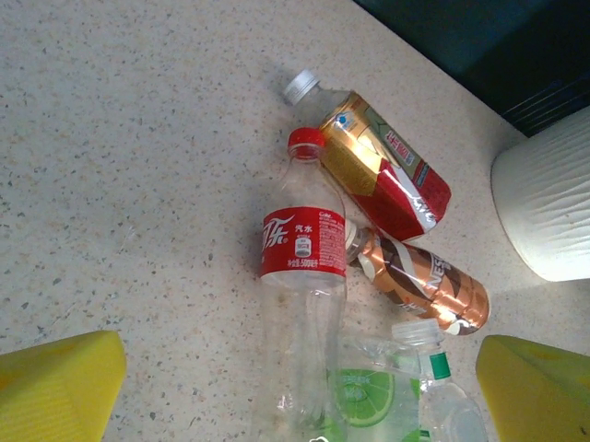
Q: How far into the scene is the spot at pixel [137, 109], counting from the camera in centimeters?
A: 26.5 cm
Q: If you measured from the camera, would the spot at pixel [455, 49] or the red-labelled bottle at pixel [304, 267] be closer?
A: the red-labelled bottle at pixel [304, 267]
Q: Which is closer to where the photo was taken from, the spot at pixel [349, 147] or the spot at pixel [558, 319]?
A: the spot at pixel [349, 147]
Q: Camera-to-spot at pixel [158, 123] range in centimeters?
A: 27.0 cm
Q: The spot at pixel [528, 105] is how far from the camera in centimeters?
A: 62.5 cm
Q: Quick one: depth of the spot at pixel [262, 252] in centimeters?
A: 25.8 cm
